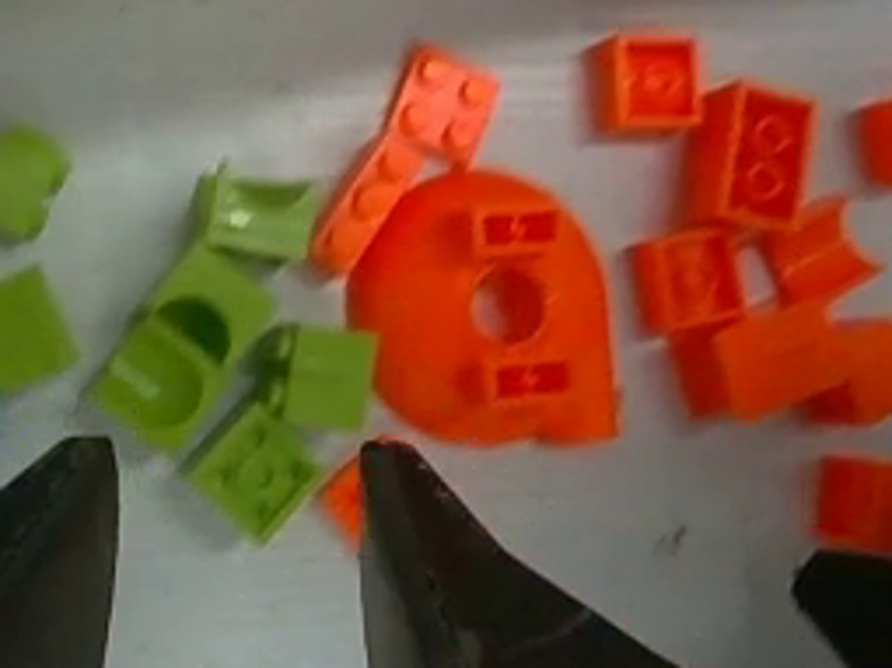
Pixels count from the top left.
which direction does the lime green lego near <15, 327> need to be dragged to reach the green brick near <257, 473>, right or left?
right

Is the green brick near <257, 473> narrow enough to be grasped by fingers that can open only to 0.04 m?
yes

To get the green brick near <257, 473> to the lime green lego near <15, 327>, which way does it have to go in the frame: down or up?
up

